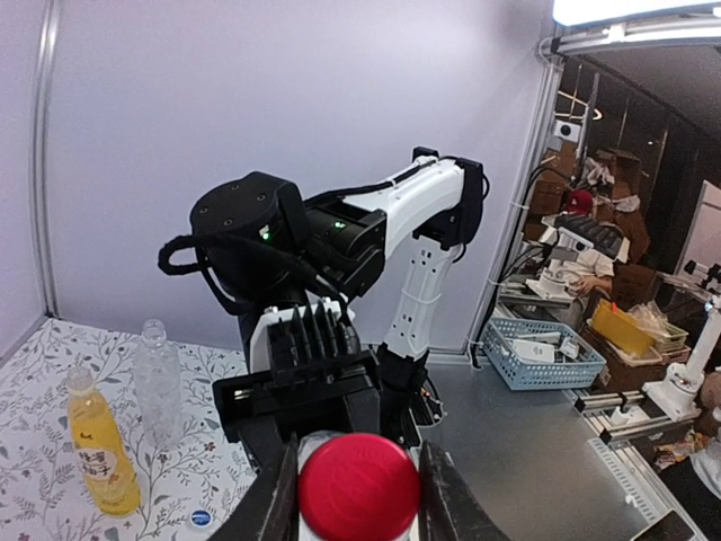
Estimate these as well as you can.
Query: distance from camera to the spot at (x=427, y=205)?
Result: ~40.8 cm
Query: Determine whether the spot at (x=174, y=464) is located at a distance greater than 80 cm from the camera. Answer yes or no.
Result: No
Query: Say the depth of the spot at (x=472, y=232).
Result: ~51.4 cm
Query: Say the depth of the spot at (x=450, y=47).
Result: ~64.0 cm
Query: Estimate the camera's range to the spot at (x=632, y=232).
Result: ~370.1 cm
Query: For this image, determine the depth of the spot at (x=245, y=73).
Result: ~61.7 cm
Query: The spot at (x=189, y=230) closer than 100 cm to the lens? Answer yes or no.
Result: Yes
